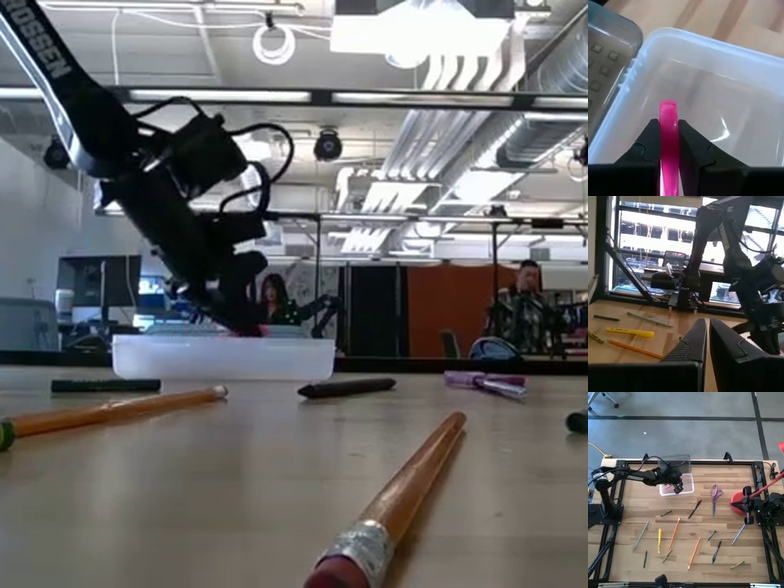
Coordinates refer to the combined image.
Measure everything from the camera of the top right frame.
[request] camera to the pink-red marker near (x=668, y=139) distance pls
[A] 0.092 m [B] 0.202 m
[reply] A
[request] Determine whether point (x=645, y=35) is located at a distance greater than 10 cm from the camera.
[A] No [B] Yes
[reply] B
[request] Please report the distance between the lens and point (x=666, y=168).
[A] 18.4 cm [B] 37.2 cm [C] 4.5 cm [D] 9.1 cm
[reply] D
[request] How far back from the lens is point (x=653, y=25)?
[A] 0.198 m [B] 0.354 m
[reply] A
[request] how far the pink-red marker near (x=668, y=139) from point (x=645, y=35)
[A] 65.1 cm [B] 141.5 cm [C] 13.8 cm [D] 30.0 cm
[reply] C
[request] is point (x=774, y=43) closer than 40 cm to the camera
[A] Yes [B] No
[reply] A
